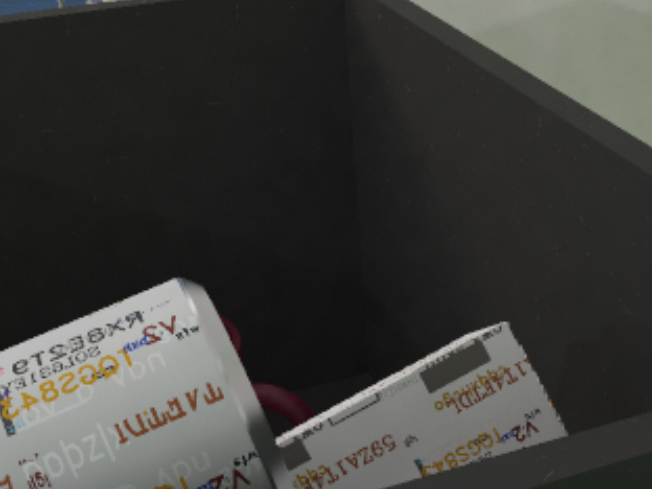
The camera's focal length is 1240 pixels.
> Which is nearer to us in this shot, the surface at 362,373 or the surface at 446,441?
The surface at 446,441.
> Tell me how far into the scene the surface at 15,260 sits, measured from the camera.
594 mm.
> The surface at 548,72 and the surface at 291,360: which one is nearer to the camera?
The surface at 291,360.
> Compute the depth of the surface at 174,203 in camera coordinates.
609 mm.
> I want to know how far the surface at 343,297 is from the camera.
661 mm.
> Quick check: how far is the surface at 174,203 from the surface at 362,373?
149 mm.
